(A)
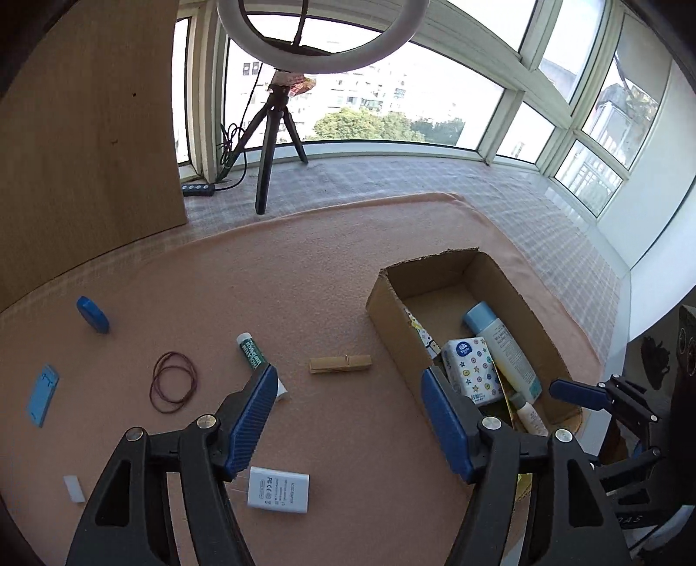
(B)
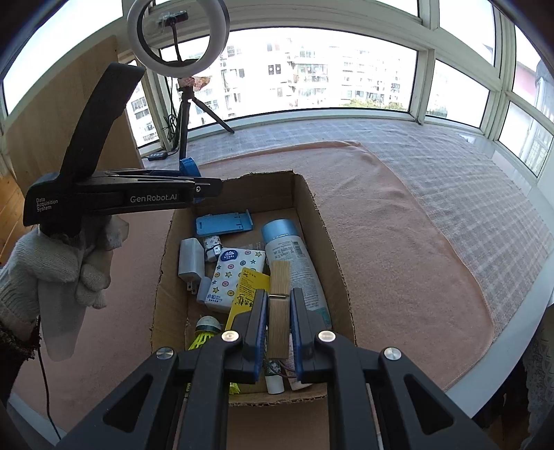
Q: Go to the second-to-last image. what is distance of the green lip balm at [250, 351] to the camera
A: 9.1 in
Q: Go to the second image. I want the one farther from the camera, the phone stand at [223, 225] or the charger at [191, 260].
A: the phone stand
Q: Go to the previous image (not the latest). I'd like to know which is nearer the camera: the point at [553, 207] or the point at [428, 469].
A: the point at [428, 469]
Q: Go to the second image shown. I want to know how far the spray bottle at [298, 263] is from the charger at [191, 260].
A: 4.7 in
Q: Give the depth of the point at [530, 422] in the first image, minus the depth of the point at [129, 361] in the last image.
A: 1.6 in
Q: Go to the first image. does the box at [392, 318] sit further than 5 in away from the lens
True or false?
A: true
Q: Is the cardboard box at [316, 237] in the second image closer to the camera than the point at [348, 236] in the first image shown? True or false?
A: true
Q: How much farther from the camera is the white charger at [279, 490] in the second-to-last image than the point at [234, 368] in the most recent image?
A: 3.8 in
